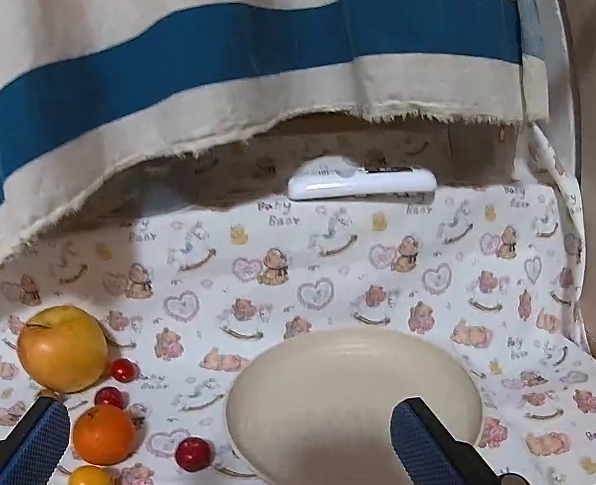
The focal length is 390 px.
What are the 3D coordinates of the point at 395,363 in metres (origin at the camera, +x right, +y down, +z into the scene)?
(0.089, 0.104, 0.329)

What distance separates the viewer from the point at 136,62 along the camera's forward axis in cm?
27.2

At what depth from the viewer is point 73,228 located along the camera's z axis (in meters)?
0.353

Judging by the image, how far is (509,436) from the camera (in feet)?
0.779

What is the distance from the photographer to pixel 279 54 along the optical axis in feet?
1.089

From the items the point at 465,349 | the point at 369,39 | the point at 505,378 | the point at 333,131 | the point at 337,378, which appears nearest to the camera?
the point at 369,39

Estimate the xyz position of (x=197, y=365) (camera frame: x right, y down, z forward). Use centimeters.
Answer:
(-9.7, 12.1, 35.9)

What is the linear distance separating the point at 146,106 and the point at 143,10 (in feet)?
0.270

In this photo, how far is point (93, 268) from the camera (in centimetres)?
34.6

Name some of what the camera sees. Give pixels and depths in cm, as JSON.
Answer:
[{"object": "smooth round cream plate", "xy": [356, 366], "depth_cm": 33.2}]

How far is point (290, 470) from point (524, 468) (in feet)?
0.566

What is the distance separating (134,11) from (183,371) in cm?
33.4

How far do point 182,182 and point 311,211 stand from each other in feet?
0.415

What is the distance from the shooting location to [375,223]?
0.366m

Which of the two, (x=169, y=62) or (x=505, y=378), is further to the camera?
(x=505, y=378)

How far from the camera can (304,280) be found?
0.375 meters

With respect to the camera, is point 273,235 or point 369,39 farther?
point 273,235

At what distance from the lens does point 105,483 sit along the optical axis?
7.75 inches
